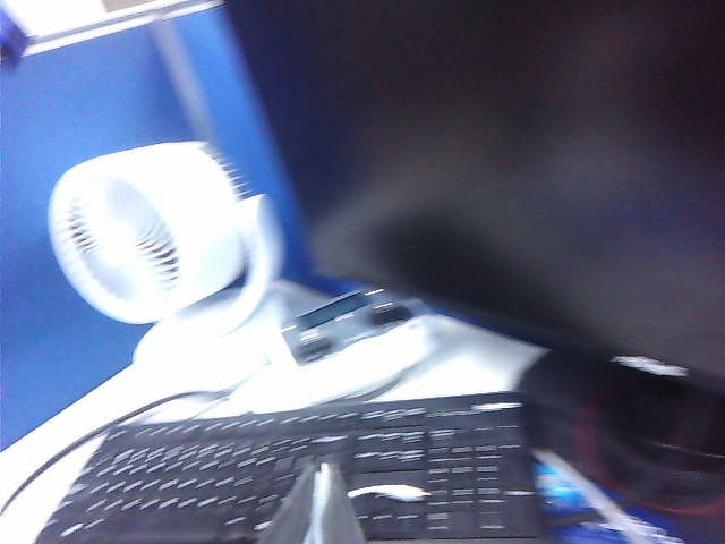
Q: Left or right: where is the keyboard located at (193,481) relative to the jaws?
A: left
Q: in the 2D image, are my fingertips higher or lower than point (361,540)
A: higher
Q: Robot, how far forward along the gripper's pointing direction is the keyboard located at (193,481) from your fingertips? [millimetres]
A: 235
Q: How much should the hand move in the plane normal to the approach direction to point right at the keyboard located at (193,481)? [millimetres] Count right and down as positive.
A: [-156, 327]
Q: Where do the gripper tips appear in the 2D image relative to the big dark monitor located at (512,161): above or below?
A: below
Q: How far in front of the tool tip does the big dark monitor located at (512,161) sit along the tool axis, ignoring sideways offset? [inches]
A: 9
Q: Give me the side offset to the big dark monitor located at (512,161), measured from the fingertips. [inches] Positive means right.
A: 3
